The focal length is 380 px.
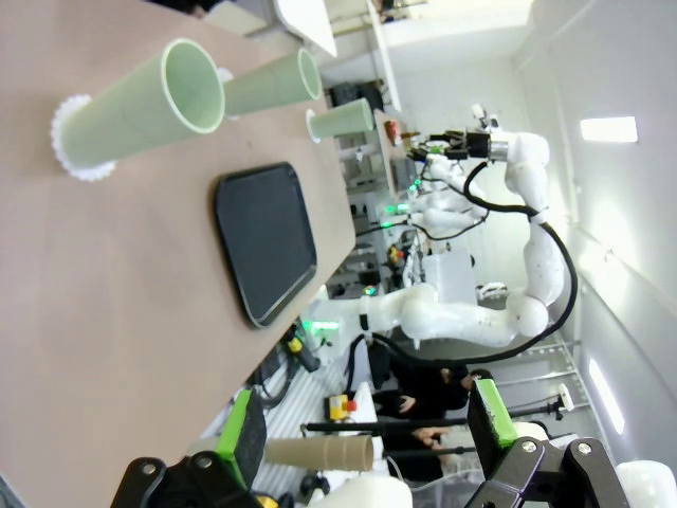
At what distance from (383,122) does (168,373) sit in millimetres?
2287

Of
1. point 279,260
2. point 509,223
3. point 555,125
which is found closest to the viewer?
point 279,260

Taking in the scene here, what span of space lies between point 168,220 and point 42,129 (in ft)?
0.684

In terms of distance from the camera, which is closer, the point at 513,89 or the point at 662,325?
the point at 662,325

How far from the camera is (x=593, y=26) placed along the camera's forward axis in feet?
7.416

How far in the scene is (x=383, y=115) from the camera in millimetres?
2427

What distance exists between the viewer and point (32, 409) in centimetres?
24.0

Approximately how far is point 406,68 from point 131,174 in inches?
188.97

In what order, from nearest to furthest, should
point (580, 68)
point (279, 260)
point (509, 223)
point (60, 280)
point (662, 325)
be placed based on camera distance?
point (60, 280) < point (279, 260) < point (662, 325) < point (580, 68) < point (509, 223)

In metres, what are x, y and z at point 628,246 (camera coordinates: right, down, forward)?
(2.485, -0.124, 2.633)

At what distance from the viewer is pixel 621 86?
2.186 m

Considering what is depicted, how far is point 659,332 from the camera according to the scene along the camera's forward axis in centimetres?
218.5

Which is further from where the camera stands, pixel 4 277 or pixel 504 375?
pixel 504 375

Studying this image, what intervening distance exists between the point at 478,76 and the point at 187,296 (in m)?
5.359

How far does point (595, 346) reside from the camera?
3479mm

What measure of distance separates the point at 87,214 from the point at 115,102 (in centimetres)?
13.2

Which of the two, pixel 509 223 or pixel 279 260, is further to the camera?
pixel 509 223

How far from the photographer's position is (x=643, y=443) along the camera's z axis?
7.489ft

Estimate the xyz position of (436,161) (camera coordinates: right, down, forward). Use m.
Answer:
(0.664, -0.669, 2.491)

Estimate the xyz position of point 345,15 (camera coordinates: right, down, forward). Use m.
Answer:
(0.076, -2.490, 3.374)

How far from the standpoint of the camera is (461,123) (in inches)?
194.48

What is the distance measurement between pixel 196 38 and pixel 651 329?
3.400 meters

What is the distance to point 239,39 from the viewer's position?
681 mm
